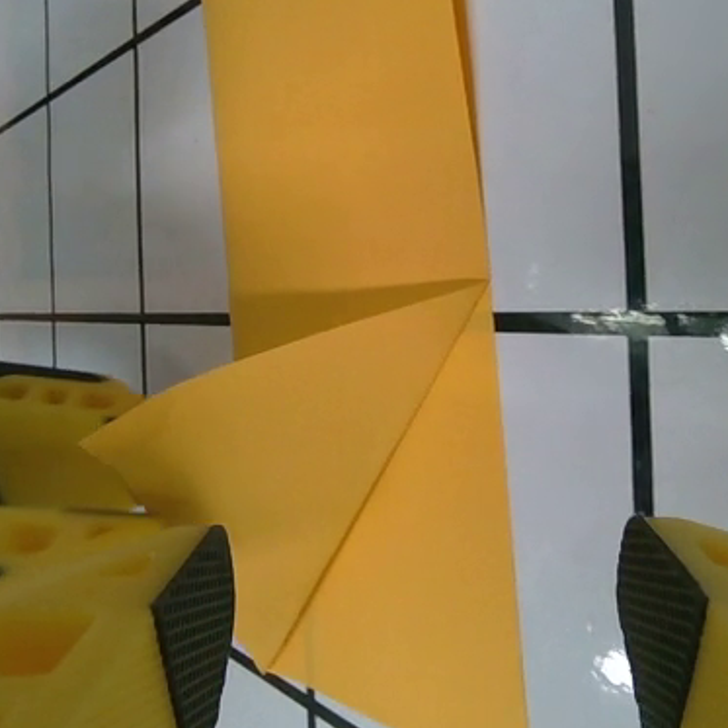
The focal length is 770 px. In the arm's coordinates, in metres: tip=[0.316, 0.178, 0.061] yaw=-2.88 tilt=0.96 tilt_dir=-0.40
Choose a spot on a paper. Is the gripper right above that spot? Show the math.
Paper: at (342, 449)
Spot straight below the gripper: (651, 497)
Gap right in the picture ≈ -0.072 m
Gap up in the picture ≈ 0.002 m
Picture right, in the arm's axes = (cos(yaw), sin(yaw)) = (cos(-2.88), sin(-2.88)) = (-0.966, -0.259)
Picture up, in the arm's axes = (-sin(yaw), cos(yaw)) = (0.259, -0.966)
Move = gap right × picture right + gap up × picture up = -0.072 × (-0.966, -0.259) + 0.002 × (0.259, -0.966) = (0.070, 0.017) m
New position = tip + move = (0.316, 0.178) + (0.070, 0.017) = (0.386, 0.195) m
Distance to move = √(0.070² + 0.017²) = 0.072 m
Lined up (within 0.02 m)? 0.072 ≥ 0.02, so no
